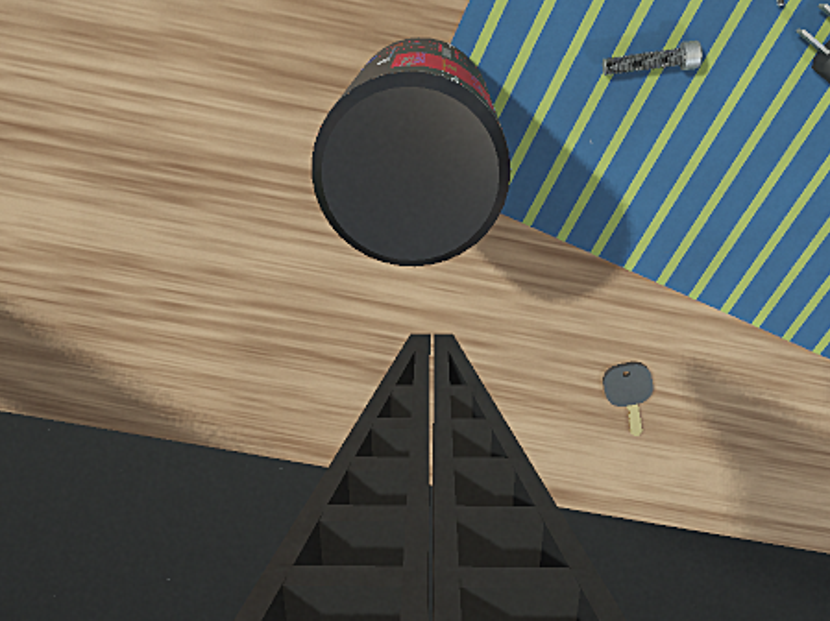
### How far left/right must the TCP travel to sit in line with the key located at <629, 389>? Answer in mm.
I'd say 112 mm right.

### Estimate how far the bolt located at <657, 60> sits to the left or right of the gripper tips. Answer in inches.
For the bolt located at <657, 60>: 4.0 in right.

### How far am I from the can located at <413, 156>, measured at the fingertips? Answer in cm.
The fingertips are 9.3 cm from the can located at <413, 156>.

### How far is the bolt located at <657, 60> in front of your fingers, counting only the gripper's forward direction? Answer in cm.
20.2 cm more.

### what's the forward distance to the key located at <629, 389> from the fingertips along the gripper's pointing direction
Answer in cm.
About 20.6 cm, forward only.

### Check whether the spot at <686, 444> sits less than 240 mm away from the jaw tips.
No

